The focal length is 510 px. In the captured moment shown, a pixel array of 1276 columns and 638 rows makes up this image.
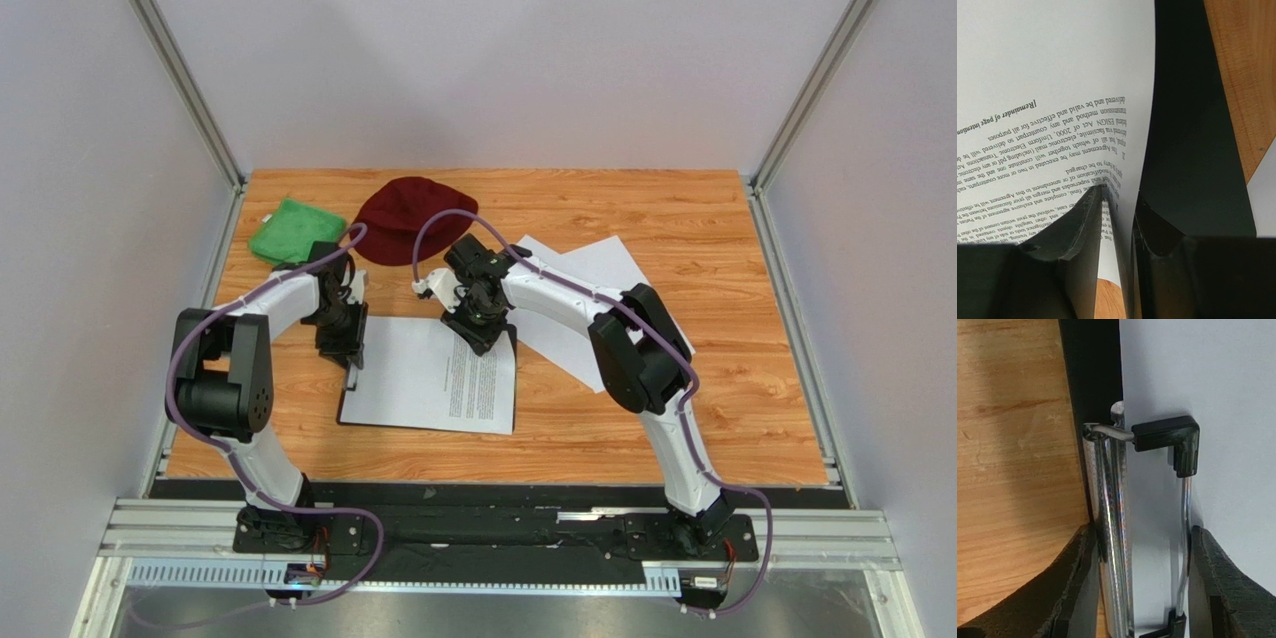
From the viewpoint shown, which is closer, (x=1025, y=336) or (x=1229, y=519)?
(x=1025, y=336)

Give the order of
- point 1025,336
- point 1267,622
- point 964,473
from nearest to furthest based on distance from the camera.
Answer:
point 1267,622 < point 1025,336 < point 964,473

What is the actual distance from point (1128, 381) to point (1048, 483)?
0.129 feet

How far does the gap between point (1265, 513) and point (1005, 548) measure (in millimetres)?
80

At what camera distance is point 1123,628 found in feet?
0.580

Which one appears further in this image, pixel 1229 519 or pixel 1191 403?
pixel 1229 519

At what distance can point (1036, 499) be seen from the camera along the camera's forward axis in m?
0.144

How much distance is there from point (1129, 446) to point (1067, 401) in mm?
20

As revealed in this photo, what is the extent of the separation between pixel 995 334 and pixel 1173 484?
60mm

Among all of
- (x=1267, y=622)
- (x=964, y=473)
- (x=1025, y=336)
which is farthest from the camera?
(x=964, y=473)

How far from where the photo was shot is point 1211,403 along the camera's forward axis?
0.123 metres

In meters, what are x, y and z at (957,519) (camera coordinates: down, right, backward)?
(0.012, -0.045, -0.148)

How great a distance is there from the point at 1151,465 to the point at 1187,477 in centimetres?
1.0

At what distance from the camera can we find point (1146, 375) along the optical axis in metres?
0.117

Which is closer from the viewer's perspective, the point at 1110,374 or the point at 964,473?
the point at 1110,374

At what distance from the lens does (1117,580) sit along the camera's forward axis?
6.25 inches

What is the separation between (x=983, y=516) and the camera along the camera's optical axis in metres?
0.148

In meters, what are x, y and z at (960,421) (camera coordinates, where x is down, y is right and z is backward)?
(-0.014, -0.038, -0.126)

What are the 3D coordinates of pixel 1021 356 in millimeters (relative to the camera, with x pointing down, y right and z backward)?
(-27, -21, -115)

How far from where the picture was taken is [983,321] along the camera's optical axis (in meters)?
0.110

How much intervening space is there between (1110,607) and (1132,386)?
0.083 metres

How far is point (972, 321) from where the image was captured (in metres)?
0.109

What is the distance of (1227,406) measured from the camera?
4.88 inches
